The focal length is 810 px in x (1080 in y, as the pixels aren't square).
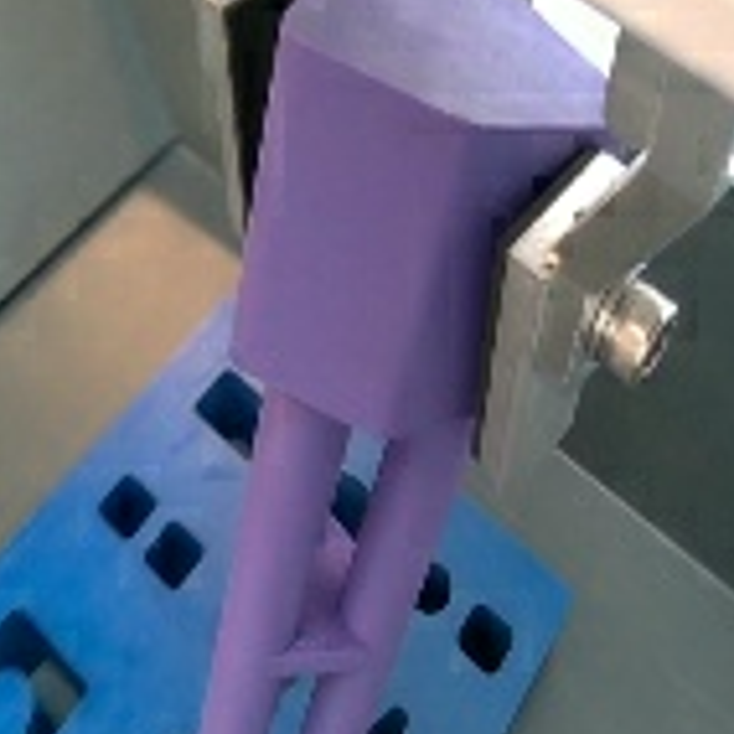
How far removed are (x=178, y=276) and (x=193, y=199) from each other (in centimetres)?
5.5

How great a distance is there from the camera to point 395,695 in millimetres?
362

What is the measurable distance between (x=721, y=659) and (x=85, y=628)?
1.091 ft

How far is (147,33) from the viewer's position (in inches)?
22.72

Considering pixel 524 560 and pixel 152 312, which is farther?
pixel 152 312

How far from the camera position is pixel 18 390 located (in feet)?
1.598

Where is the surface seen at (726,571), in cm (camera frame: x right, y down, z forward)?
(20.3, 8.7, 45.3)

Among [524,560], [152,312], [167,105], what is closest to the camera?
[524,560]

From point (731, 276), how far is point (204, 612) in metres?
0.283

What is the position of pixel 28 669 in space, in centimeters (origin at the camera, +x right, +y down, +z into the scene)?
(-17.1, 11.4, 39.3)

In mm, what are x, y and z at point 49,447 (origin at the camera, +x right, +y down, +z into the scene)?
(-187, 35, 469)

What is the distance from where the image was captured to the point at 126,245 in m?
0.546

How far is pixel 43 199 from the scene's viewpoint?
20.98 inches

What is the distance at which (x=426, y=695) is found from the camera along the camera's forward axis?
362 millimetres

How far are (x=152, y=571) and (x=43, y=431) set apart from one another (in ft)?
0.411

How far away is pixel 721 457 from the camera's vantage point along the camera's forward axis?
0.434 m

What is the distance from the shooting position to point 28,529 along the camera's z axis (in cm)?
38.9

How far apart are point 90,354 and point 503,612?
0.283 m

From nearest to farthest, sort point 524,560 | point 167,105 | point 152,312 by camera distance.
point 524,560 < point 152,312 < point 167,105

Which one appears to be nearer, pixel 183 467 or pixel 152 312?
pixel 183 467

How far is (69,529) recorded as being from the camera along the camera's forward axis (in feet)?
1.280

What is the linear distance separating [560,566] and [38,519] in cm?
28.1
